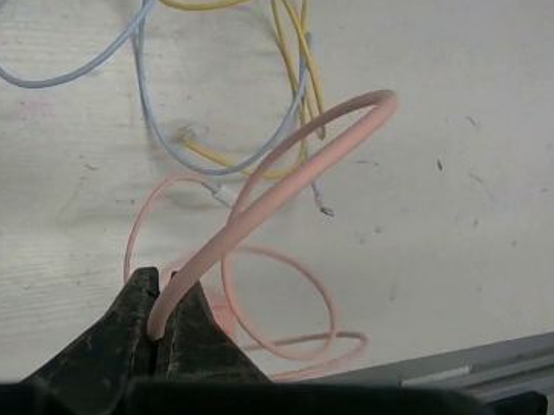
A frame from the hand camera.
Say how far the point at column 52, row 144 is from the point at column 536, row 57. Use mm. Answer: 400
How much further away from here is the point at column 267, row 257 than the point at column 58, row 150 in mm? Answer: 83
How far does the camera sit from the point at column 536, row 57 in mm? Answer: 523
From the point at column 452, row 328, how far is the point at column 58, row 150 in mm? Answer: 348
I want to know how far the point at column 374, row 244 is from the camera. Use mm. Answer: 456
